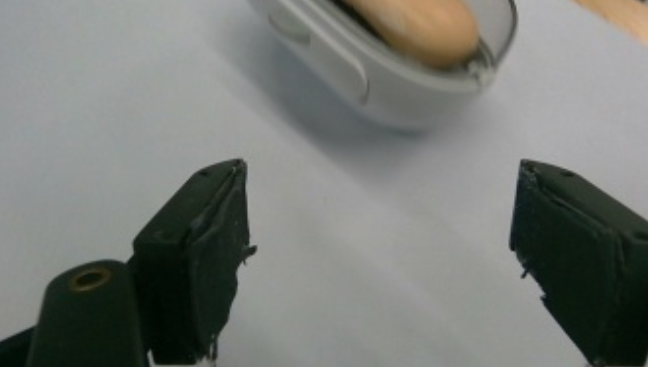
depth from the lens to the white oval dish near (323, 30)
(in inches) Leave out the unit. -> 6.6
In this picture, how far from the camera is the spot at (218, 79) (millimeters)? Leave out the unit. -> 221
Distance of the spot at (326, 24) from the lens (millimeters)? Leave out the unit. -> 166
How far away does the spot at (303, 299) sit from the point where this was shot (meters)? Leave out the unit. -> 0.176
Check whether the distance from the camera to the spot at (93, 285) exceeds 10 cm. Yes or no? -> no
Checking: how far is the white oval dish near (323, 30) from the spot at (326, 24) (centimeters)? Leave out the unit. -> 0.3
